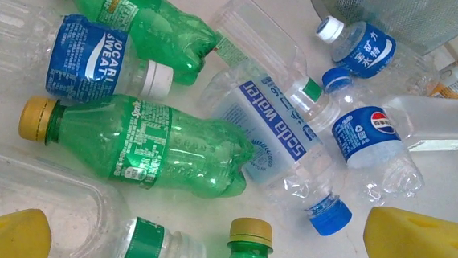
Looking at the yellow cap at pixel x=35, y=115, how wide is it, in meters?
0.017 m.

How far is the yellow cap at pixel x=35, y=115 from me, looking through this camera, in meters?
0.199 m.

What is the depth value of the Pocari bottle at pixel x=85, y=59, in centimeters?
21.6 cm.

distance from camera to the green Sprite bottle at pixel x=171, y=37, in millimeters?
265 mm.

